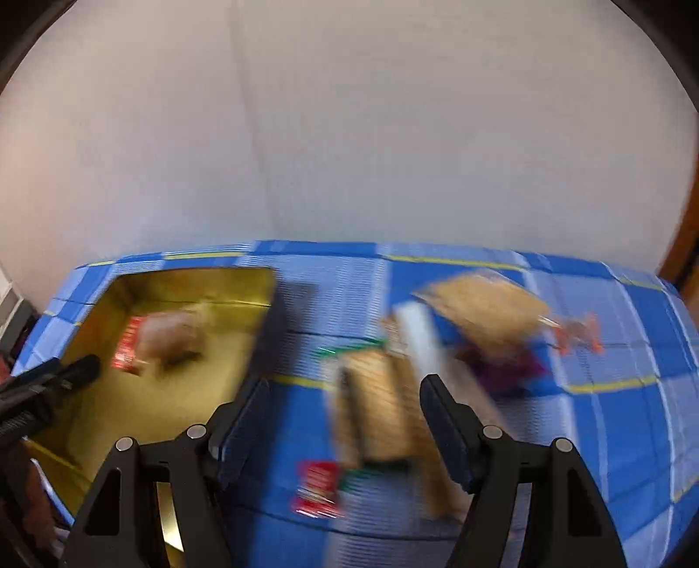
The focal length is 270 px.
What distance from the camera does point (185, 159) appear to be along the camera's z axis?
11.44 inches

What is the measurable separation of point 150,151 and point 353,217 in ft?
1.09

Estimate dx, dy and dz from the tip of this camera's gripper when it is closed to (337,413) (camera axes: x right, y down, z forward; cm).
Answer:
(-0.5, 3.7, 4.2)

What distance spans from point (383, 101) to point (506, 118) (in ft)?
0.46

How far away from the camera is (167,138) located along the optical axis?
0.27 m

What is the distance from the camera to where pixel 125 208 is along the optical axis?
0.35 metres

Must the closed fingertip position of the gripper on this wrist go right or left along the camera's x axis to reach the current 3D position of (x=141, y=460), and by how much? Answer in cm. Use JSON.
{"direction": "left", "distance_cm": 6.3}

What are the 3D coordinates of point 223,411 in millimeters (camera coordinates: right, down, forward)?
(-42, 37, 82)

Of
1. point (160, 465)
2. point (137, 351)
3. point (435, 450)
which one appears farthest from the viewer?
point (137, 351)

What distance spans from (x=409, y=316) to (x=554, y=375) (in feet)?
0.48

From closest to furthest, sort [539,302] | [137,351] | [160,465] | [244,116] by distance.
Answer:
[160,465]
[539,302]
[137,351]
[244,116]

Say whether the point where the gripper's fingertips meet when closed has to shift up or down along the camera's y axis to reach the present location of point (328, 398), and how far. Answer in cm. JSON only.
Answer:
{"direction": "down", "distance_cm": 3.5}

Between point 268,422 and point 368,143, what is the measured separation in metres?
0.29

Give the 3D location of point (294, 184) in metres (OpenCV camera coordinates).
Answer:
(-0.062, -0.152, 0.314)

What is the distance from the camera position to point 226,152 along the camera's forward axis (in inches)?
11.21

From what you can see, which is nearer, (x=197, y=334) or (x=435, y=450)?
(x=435, y=450)

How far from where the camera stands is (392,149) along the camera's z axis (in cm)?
26.3

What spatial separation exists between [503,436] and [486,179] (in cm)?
30.1

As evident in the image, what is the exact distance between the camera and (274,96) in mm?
228

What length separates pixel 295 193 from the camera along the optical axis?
324mm

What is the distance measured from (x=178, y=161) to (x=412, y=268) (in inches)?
13.95

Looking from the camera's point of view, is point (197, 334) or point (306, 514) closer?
point (306, 514)

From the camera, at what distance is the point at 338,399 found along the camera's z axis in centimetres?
17.8

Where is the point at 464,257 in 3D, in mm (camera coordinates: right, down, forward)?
(140, -55, 285)

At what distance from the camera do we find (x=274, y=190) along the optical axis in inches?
12.69

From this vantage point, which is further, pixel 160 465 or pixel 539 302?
pixel 539 302

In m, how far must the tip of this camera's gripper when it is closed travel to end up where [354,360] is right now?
0.07
